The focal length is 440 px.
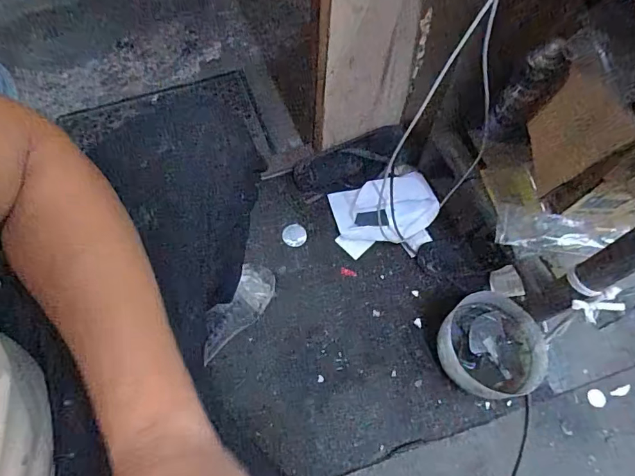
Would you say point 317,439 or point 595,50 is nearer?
point 595,50

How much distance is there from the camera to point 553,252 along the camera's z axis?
71.1cm

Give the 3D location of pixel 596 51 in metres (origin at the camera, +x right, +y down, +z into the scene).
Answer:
(0.381, -0.256, 0.617)

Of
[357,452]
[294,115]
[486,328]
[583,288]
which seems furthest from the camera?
[294,115]

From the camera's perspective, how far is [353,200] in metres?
0.876

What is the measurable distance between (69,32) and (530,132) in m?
1.295

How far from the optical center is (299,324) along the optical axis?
790 millimetres

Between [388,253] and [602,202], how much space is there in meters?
0.353

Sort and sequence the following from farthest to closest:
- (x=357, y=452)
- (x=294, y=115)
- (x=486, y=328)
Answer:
(x=294, y=115)
(x=486, y=328)
(x=357, y=452)

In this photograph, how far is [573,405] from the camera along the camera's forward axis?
2.456 ft

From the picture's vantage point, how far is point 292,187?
906 mm

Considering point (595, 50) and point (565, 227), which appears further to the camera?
point (565, 227)

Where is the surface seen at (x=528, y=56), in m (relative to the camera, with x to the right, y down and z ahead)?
(0.315, -0.274, 0.670)

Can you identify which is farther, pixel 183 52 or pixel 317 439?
pixel 183 52

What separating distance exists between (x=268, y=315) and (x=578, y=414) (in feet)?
1.774

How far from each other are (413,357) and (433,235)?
24.4 centimetres

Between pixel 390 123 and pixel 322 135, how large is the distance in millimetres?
143

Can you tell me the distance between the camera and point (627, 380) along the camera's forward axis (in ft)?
2.528

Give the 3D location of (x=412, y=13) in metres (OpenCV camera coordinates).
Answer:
(0.147, -0.353, 0.691)

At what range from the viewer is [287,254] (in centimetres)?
85.7

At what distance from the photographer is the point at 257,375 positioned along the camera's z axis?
2.419 feet

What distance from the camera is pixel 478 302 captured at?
0.758 m

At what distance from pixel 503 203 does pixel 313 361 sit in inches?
16.47
